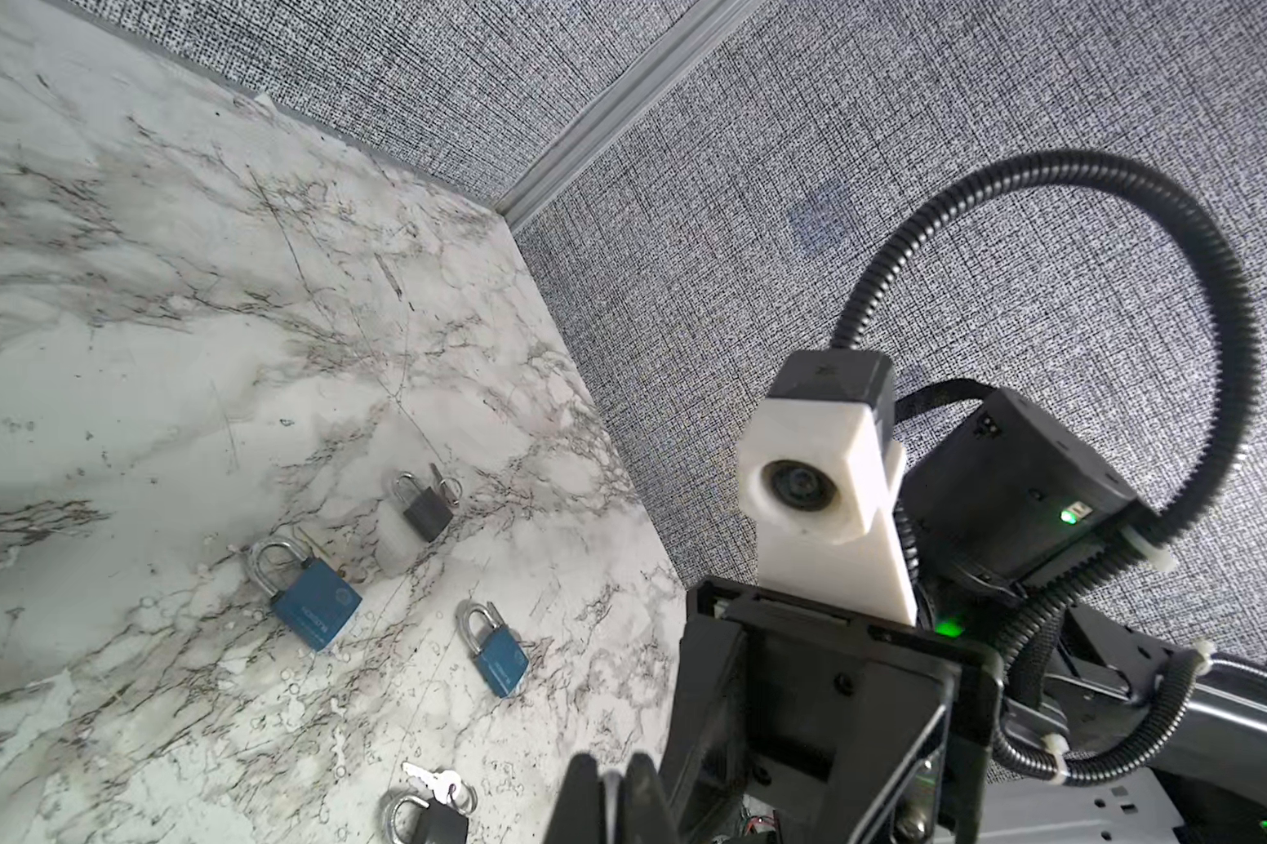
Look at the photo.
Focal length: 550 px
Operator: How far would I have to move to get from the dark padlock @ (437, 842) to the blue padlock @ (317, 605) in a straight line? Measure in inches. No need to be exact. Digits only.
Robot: 5
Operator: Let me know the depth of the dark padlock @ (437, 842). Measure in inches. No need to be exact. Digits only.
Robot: 12
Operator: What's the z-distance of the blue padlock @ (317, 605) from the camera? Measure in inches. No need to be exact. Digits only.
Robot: 12
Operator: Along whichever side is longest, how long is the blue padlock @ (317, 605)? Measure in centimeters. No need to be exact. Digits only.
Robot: 6
